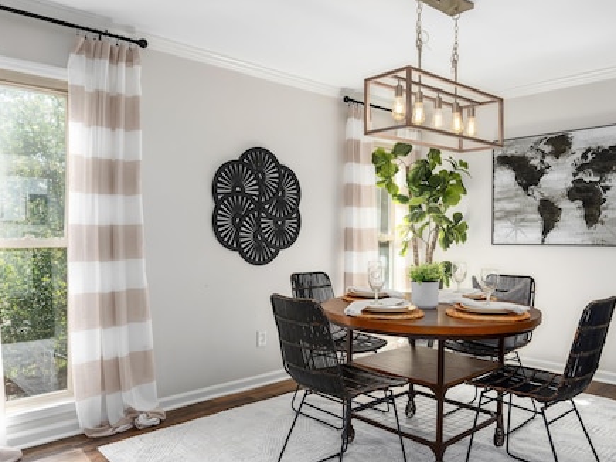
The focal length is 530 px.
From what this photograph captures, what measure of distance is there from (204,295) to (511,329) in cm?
223

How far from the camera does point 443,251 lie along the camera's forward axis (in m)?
5.33

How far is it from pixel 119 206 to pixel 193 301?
916 millimetres

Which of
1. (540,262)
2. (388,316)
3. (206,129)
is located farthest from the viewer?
(540,262)

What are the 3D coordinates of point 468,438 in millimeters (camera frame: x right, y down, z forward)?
(941, 1218, 3106)

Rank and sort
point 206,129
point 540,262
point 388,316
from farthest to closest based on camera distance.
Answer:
1. point 540,262
2. point 206,129
3. point 388,316

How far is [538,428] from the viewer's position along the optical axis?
3234mm

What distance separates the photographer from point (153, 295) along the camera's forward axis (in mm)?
3596

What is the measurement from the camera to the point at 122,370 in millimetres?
3295

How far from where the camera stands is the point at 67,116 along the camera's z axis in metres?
3.32

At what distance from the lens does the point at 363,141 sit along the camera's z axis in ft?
16.0

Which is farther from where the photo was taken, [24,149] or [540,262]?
[540,262]

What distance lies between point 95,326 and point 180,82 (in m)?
1.75

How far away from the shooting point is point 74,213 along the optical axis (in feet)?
10.3

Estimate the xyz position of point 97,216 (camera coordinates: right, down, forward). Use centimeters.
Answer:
(-128, -9, 320)

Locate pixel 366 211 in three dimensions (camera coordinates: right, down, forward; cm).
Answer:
(54, -18, 487)

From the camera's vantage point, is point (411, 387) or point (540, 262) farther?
point (540, 262)

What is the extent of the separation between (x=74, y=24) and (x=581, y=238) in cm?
411

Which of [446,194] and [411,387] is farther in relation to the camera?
[446,194]

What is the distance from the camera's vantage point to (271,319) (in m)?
4.32

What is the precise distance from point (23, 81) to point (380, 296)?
2492 mm

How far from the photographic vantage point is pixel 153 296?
142 inches

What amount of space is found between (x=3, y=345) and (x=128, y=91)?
1.69 meters
